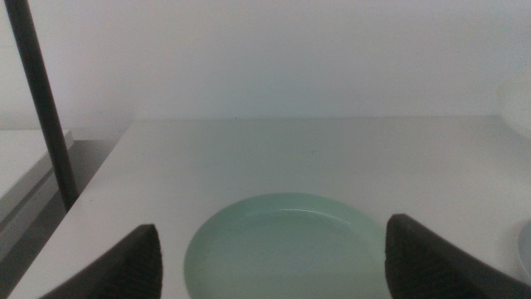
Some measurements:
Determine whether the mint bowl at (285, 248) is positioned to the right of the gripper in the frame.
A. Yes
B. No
A.

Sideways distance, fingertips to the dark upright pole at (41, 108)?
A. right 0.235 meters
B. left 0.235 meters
B.

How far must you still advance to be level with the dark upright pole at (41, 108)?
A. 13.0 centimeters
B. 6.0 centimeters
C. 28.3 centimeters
C.

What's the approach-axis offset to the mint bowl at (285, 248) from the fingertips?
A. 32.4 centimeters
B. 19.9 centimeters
B.

